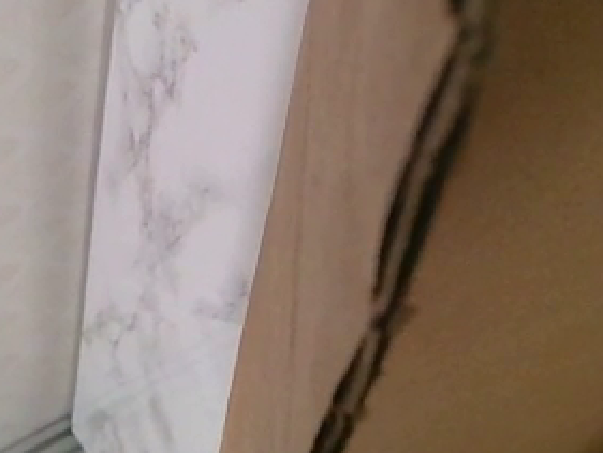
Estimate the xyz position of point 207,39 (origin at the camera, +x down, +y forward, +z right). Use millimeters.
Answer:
(-85, 378, -43)

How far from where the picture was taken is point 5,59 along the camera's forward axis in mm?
451

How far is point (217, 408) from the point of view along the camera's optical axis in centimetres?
52.0

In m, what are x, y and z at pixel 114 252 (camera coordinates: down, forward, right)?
(0.017, 0.555, -0.124)

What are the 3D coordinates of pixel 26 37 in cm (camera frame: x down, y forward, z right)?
(-10.3, 45.1, -15.0)

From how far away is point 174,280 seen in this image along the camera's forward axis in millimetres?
500

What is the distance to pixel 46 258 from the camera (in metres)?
0.622

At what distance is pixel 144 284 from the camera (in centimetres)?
53.7

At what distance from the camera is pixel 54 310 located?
2.248 ft

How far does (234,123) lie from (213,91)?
0.019 metres

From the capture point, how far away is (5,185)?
0.529 m

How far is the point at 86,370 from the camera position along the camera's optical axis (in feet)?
2.294

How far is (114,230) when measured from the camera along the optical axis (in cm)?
54.1
